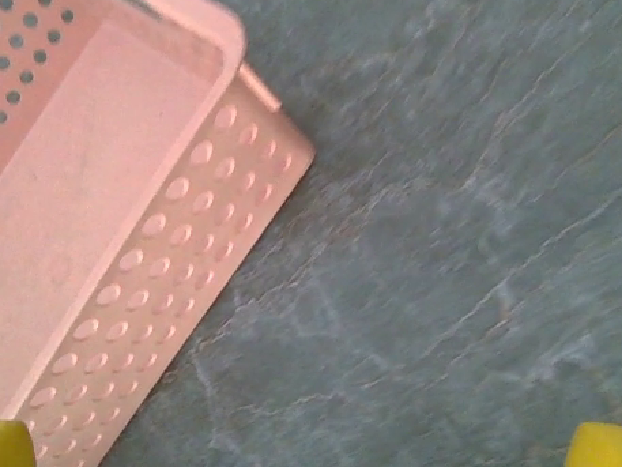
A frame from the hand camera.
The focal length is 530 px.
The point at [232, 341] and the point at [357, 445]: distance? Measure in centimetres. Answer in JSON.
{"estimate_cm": 7.2}

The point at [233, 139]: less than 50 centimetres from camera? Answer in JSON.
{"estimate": true}

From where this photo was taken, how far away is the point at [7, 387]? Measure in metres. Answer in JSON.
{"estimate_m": 0.289}

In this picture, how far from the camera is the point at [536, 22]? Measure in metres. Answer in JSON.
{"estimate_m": 0.216}

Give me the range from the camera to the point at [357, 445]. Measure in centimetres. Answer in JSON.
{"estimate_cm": 20.5}

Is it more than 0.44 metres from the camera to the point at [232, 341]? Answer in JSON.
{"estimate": false}

